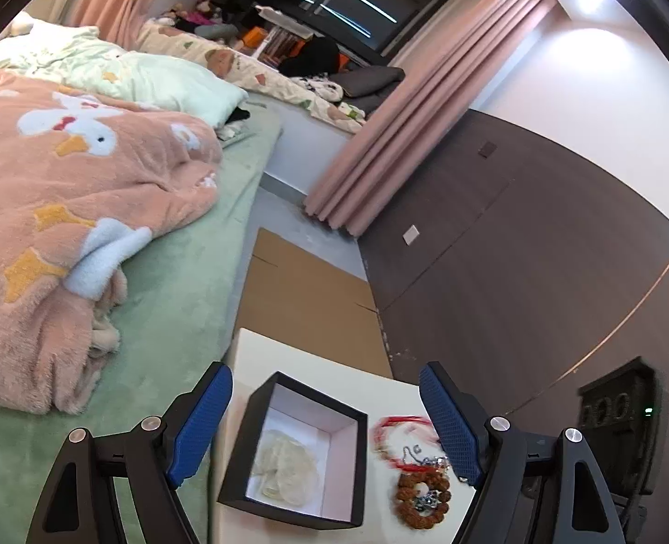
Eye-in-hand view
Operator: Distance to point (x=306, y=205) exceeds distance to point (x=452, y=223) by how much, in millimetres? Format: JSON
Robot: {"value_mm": 407}
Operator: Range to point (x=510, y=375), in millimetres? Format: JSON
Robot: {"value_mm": 694}
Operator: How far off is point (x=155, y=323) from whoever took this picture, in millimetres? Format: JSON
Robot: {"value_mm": 237}
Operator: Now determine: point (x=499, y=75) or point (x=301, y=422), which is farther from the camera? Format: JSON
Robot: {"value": "point (x=499, y=75)"}
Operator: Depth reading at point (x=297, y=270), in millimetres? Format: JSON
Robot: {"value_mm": 1245}
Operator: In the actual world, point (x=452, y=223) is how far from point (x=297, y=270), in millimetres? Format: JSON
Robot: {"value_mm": 719}
